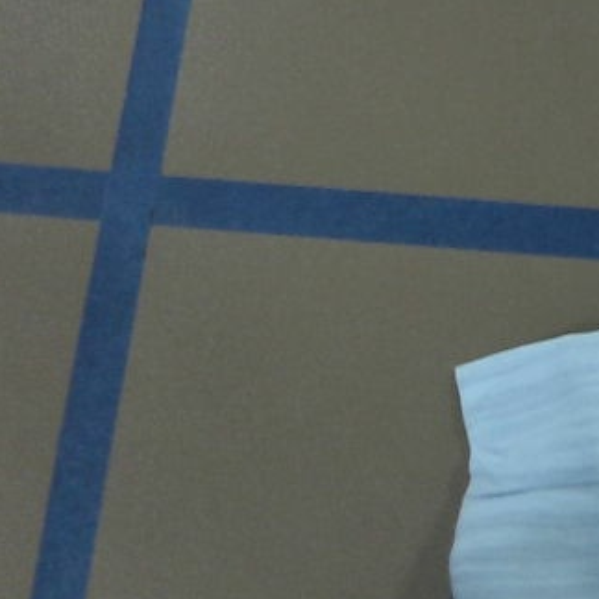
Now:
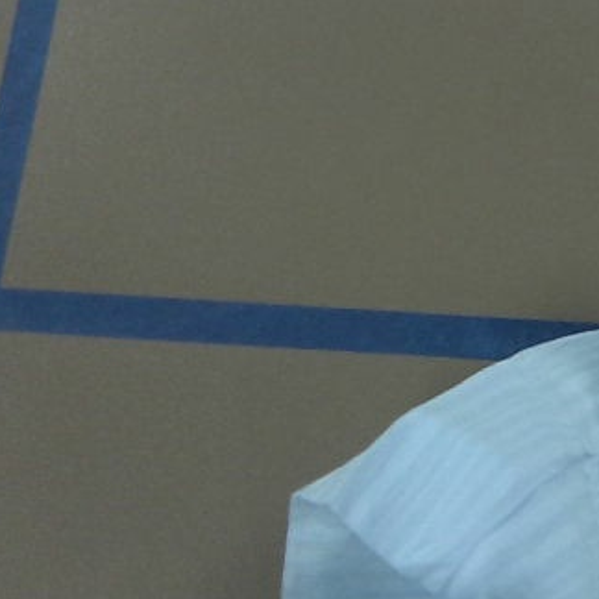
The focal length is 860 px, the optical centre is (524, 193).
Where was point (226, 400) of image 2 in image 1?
[431, 314]
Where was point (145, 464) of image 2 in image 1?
[336, 389]
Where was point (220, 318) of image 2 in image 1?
[422, 218]
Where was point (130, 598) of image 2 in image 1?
[323, 547]
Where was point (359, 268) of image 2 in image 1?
[586, 162]
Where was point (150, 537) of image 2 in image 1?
[345, 475]
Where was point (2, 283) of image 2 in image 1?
[161, 173]
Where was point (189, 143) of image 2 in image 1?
[377, 12]
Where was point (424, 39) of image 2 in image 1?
out of view
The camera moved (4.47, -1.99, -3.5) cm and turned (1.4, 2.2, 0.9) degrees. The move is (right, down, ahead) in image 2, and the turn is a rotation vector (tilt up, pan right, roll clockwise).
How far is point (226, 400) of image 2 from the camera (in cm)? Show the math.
In image 1: (431, 314)
Lens distortion: small
Without the rotation = (431, 314) rotated by (-1.4, -2.2, -0.9) degrees = (399, 338)
Shift in x = 399 - 226 = 173 px
Pixels from centre = 399 - 524 = -125 px
Depth = (focal length × move right - pixels from centre × move ahead) / shift = (860 × 4.47 - (-125) × (-3.5)) / 173 = (3844.2 - 437.5) / 173 = 3406.7 / 173 = 19.7 cm
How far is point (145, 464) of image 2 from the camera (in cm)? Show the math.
In image 1: (336, 389)
Lens distortion: small
Without the rotation = (336, 389) rotated by (-1.4, -2.2, -0.9) degrees = (303, 416)
Shift in x = 303 - 145 = 158 px
Pixels from centre = 303 - 524 = -221 px
Depth = (focal length × move right - pixels from centre × move ahead) / shift = (860 × 4.47 - (-221) × (-3.5)) / 158 = (3844.2 - 773.5) / 158 = 3070.7 / 158 = 19.4 cm
